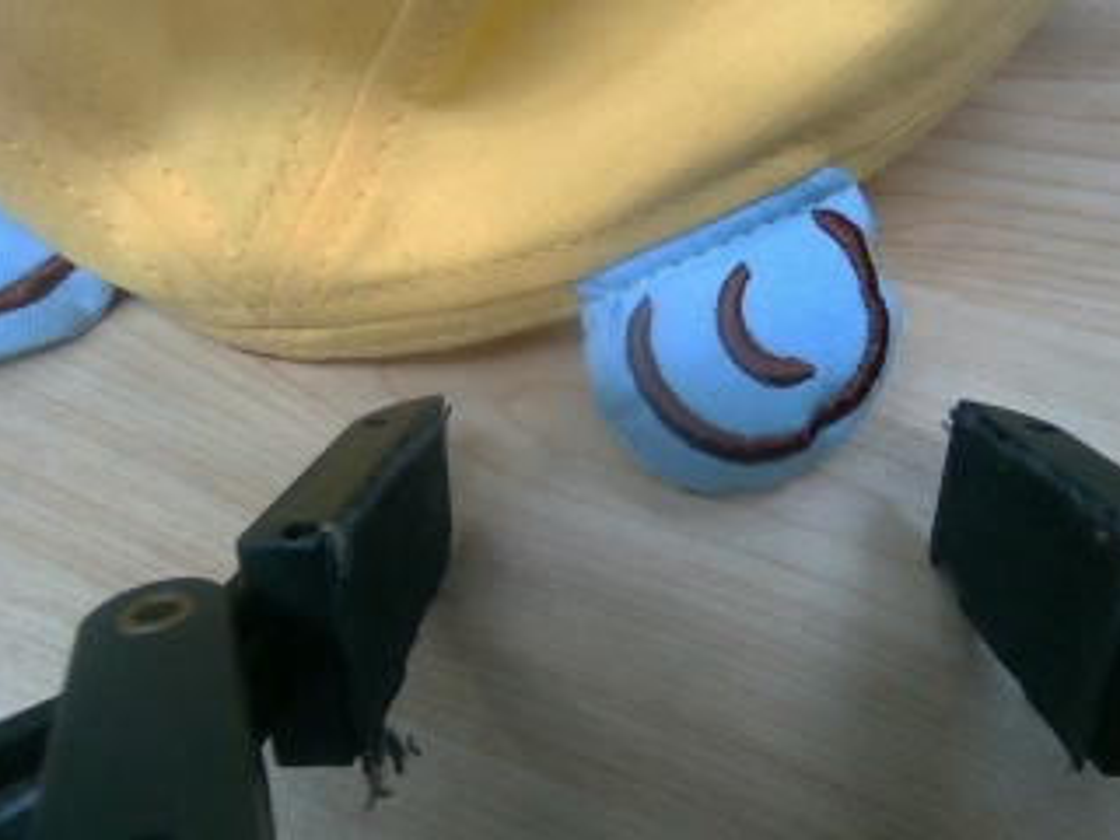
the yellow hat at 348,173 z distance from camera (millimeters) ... 103
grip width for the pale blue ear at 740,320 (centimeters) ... 4.3
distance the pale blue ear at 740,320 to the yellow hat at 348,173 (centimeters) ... 5.7
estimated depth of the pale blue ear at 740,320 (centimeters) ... 9.9
